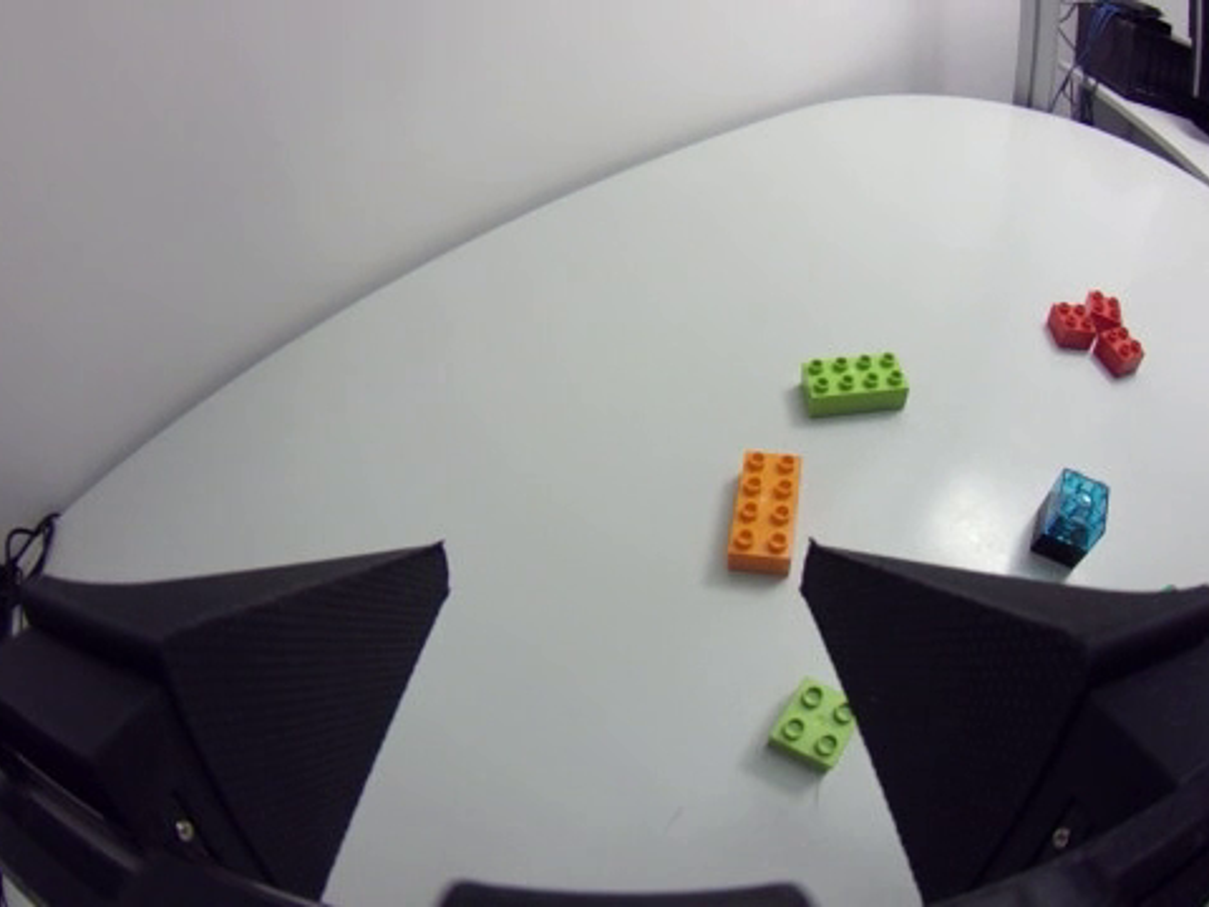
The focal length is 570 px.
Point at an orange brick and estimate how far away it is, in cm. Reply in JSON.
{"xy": [764, 515], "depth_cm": 27.6}
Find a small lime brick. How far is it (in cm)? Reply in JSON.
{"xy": [807, 726], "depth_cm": 19.9}
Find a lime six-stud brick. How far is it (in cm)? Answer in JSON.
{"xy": [852, 381], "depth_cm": 32.1}
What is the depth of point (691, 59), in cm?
60.6
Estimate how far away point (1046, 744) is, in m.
0.040
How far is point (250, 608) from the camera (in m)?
0.052
